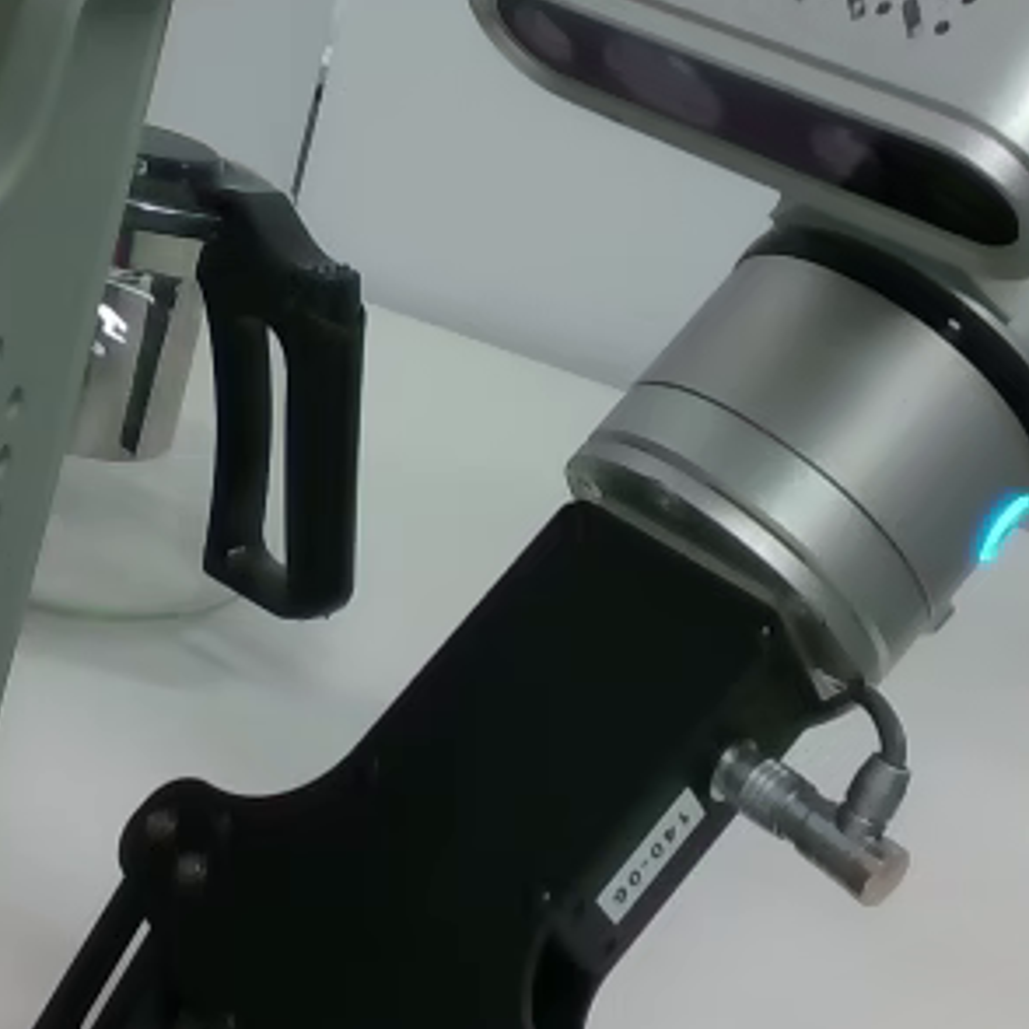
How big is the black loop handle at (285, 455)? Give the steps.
True span ≈ 11.0 cm
Endpoints: (282, 193), (287, 617)
Span in the image = √((287 − 282)² + (617 − 193)²) = 424 px
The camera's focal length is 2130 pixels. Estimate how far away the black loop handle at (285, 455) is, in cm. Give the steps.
Depth = focal length × true span ÷ span in the image = 2130 × 11.0 ÷ 424 = 55.3 cm
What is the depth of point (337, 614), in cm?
61.2
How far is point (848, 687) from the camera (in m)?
0.319
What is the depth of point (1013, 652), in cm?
72.2
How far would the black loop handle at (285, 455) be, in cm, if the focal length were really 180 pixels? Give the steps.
Depth = focal length × true span ÷ span in the image = 180 × 11.0 ÷ 424 = 4.7 cm
